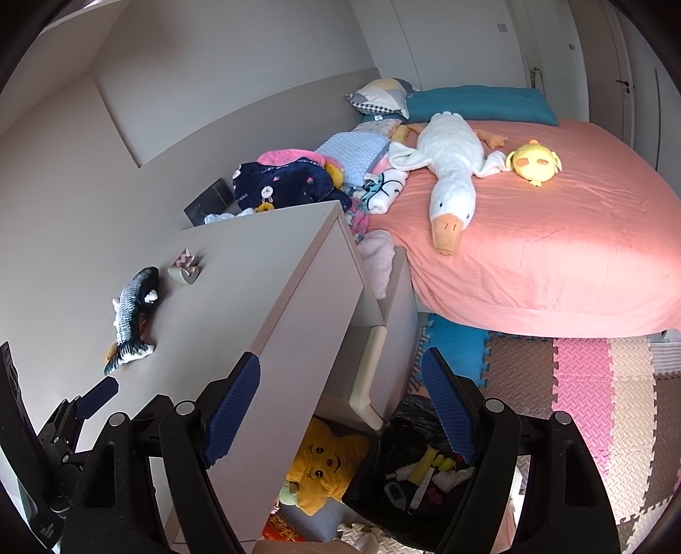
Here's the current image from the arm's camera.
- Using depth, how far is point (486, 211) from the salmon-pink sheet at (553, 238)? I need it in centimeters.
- about 22.3 cm
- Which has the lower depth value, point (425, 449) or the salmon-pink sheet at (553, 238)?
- the salmon-pink sheet at (553, 238)
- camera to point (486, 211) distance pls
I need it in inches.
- about 26.2 in
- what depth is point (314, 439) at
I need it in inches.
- about 28.9 in
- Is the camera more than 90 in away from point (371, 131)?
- no
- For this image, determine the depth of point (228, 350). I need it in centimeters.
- about 24.4 cm
